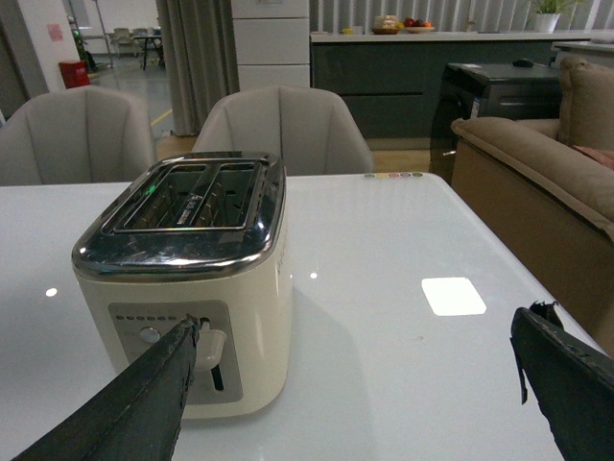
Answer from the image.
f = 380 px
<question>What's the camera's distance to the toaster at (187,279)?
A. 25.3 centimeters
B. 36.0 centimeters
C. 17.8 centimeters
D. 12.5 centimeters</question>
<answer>A. 25.3 centimeters</answer>
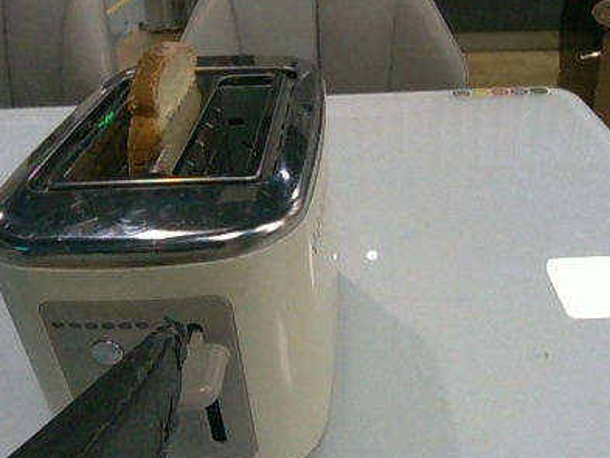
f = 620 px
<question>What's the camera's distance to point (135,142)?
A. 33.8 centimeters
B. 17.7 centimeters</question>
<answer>A. 33.8 centimeters</answer>
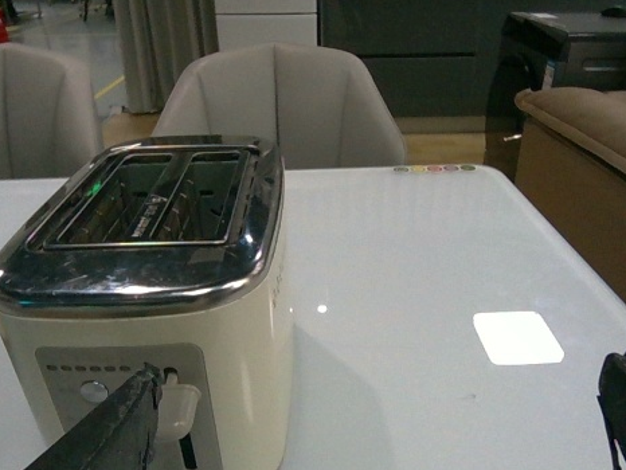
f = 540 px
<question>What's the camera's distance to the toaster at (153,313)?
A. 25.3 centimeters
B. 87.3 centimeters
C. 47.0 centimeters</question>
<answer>A. 25.3 centimeters</answer>
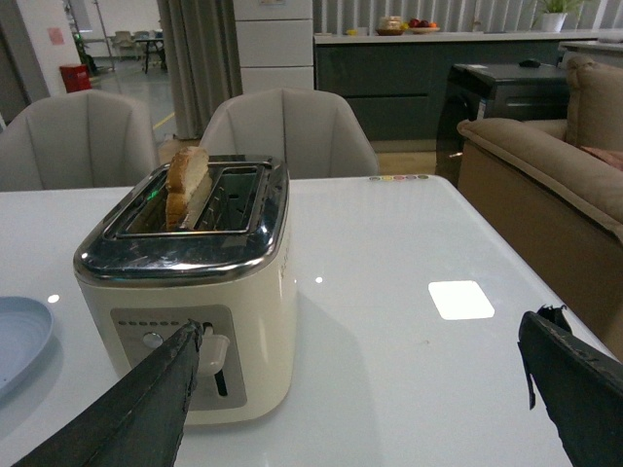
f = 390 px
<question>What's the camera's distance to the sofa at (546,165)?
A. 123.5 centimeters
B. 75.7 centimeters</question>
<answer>A. 123.5 centimeters</answer>
